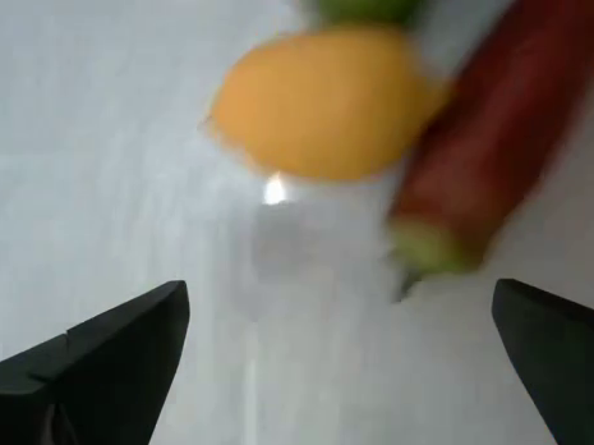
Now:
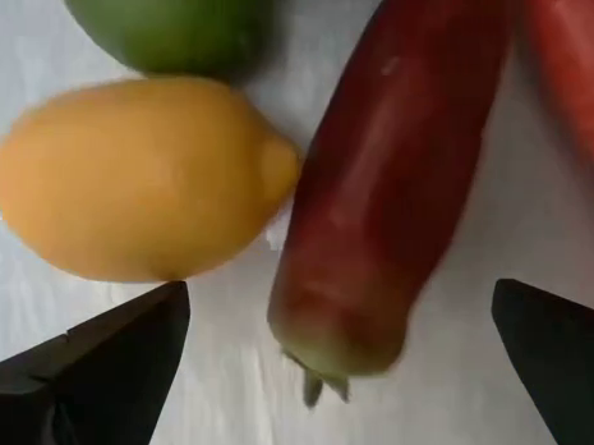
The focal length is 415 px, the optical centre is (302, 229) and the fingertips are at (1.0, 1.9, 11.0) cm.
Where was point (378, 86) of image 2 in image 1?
[508, 60]
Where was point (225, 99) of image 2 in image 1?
[396, 45]
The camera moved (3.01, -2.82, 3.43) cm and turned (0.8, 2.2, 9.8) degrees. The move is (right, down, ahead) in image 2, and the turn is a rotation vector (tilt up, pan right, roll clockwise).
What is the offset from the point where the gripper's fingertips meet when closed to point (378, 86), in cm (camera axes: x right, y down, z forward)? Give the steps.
In image 1: (508, 60)
Lens distortion: small
With the camera's turn undone = (508, 60) rotated by (-0.8, -2.2, -9.8) degrees = (457, 39)
Disparity in x = 457 - 378 = 79 px
Pixels from centre = 457 - 302 = 155 px
Depth = (focal length × move right - pixels from centre × move ahead) / disparity = (415 × 3.01 - 155 × 3.43) / 79 = (1249.15 - 531.65) / 79 = 717.5 / 79 = 9.1 cm
Right of the camera = (x - centre x) × depth / focal length = (378 - 302) × 9.1 / 415 = 1.7 cm
Down from the camera = (y - centre y) × depth / focal length = (86 - 229) × 9.1 / 415 = -3.1 cm
Offset = (right, down, depth) - fingertips = (1.7, -3.1, 9.1) - (1.0, 1.9, 11.0) = (0.7, -5.0, -1.9) cm
Would closing now pinch that exact spot? no
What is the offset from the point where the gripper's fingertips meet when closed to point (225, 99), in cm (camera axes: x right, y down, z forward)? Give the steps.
In image 1: (396, 45)
Lens distortion: small
With the camera's turn undone = (396, 45) rotated by (-0.8, -2.2, -9.8) degrees = (347, 41)
Disparity in x = 347 - 225 = 122 px
Pixels from centre = 347 - 302 = 45 px
Depth = (focal length × move right - pixels from centre × move ahead) / disparity = (415 × 3.01 - 45 × 3.43) / 122 = (1249.15 - 154.35) / 122 = 1094.8 / 122 = 9.0 cm
Right of the camera = (x - centre x) × depth / focal length = (225 - 302) × 9.0 / 415 = -1.7 cm
Down from the camera = (y - centre y) × depth / focal length = (99 - 229) × 9.0 / 415 = -2.8 cm
Offset = (right, down, depth) - fingertips = (-1.7, -2.8, 9.0) - (1.0, 1.9, 11.0) = (-2.7, -4.7, -2.0) cm
Would closing now pinch that exact spot? no
